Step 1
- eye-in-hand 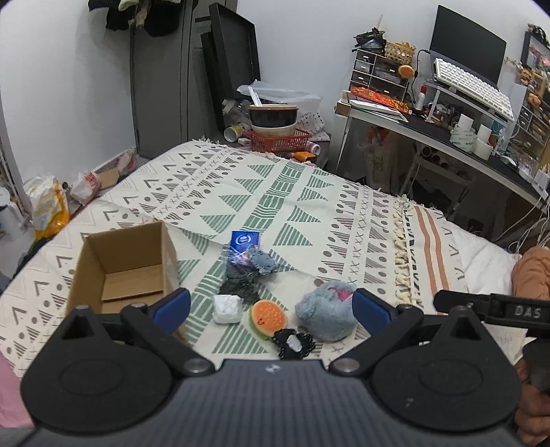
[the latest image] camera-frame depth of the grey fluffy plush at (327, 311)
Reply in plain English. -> Along the camera's viewing axis, the grey fluffy plush at (327, 311) is 33.7cm out.
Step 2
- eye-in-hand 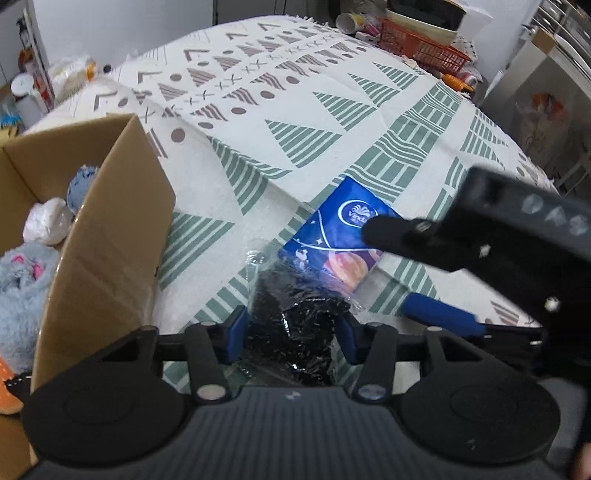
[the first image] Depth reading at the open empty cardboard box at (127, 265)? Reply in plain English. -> From the lens, the open empty cardboard box at (127, 265) is about 41.8cm away.
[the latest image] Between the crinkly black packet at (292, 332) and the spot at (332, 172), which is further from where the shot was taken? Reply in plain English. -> Looking at the spot at (332, 172) and the crinkly black packet at (292, 332), the one further back is the spot at (332, 172).
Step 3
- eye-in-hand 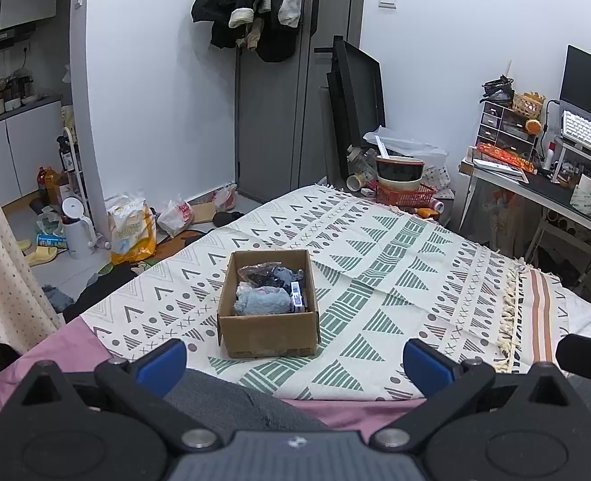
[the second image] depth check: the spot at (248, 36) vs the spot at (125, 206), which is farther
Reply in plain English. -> Of the spot at (248, 36) and the spot at (125, 206), the more distant from the viewpoint is the spot at (248, 36).
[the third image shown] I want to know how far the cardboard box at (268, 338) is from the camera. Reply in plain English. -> The camera sees the cardboard box at (268, 338) at a depth of 50.0cm.
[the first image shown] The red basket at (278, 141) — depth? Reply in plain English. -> The estimated depth of the red basket at (278, 141) from the camera is 78.7cm.
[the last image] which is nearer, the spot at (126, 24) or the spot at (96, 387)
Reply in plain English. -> Comparing how far the spot at (126, 24) and the spot at (96, 387) are from the camera, the nearer is the spot at (96, 387).
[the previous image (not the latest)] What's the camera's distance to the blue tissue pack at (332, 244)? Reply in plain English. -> The blue tissue pack at (332, 244) has a depth from the camera of 16.2cm.
